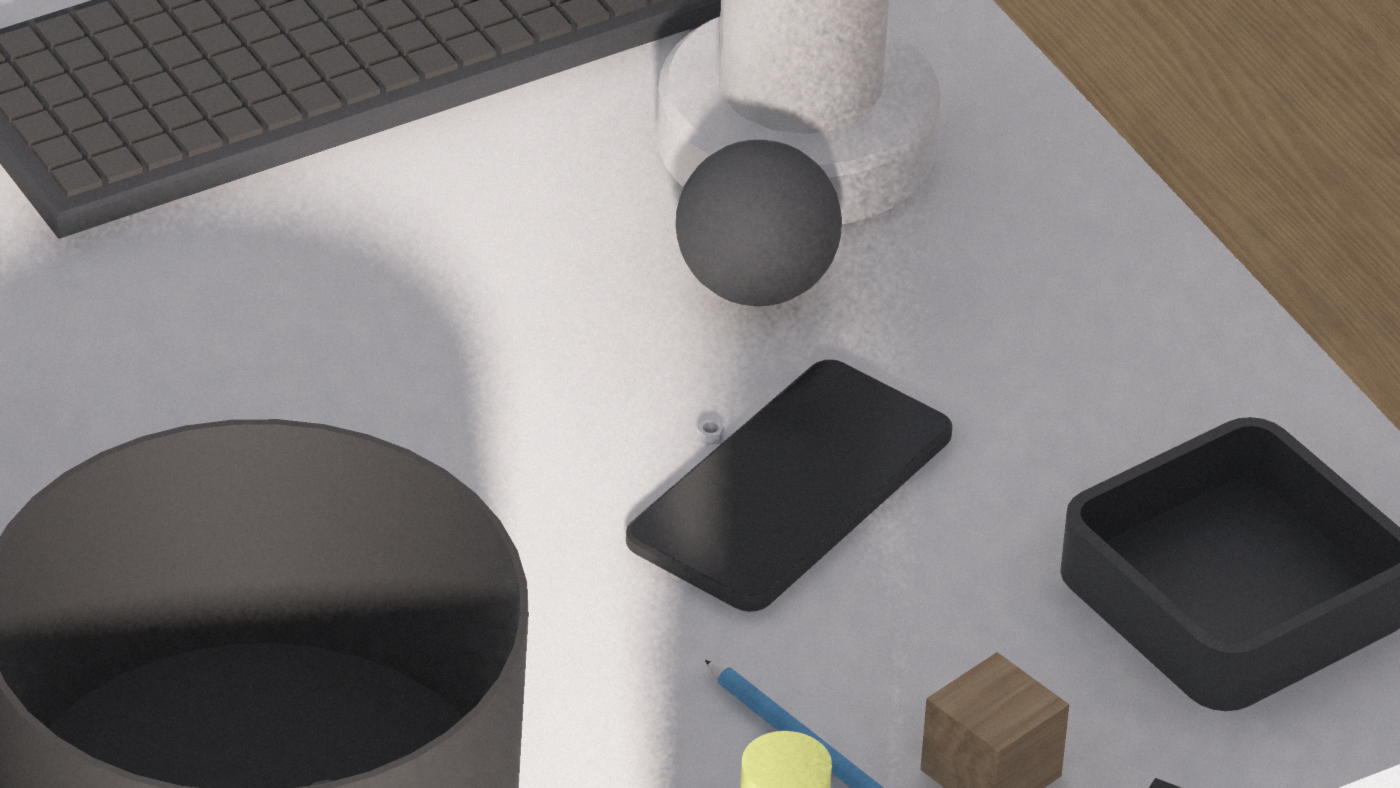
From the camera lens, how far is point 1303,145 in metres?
3.69

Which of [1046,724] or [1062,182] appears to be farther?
[1062,182]

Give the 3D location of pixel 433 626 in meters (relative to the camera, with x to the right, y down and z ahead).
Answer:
(-0.102, 0.089, 2.154)

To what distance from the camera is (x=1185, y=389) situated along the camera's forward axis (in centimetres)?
233.1

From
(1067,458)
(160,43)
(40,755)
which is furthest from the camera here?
(160,43)

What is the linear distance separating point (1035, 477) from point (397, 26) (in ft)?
1.25

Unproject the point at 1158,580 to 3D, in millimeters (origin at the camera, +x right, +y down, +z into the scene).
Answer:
(182, 74, 2239)

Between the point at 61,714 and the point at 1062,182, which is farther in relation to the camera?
the point at 1062,182

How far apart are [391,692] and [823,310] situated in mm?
294

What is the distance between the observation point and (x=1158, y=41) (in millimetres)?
3773

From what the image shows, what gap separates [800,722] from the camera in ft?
7.10

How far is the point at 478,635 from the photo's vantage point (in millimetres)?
2129

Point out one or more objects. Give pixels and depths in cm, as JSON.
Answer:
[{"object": "nut", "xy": [710, 427], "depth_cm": 229.9}, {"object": "phone", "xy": [788, 485], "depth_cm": 226.5}]

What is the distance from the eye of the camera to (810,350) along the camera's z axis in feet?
7.68

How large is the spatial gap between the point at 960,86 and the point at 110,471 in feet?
1.72

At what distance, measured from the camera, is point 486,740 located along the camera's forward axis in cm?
202.6

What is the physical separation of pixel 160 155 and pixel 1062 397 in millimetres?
398

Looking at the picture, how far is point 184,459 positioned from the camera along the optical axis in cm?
212.5
